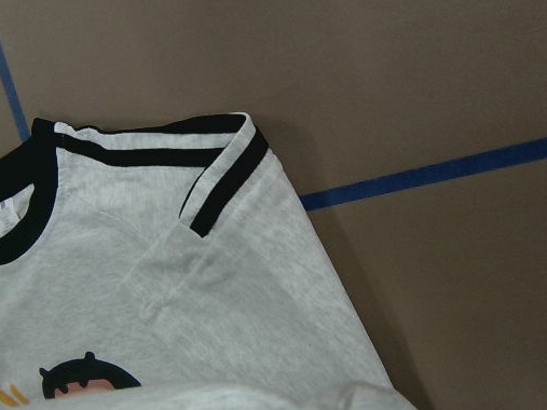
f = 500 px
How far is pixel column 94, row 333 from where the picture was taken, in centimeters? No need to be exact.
37cm, roughly.
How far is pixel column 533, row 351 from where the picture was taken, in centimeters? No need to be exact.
27cm, roughly.
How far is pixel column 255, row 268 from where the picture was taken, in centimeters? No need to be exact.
31cm, roughly.
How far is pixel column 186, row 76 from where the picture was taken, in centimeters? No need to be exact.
31cm, roughly.
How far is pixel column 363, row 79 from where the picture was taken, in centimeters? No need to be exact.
27cm, roughly.
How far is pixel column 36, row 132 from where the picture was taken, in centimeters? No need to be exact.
35cm, roughly.
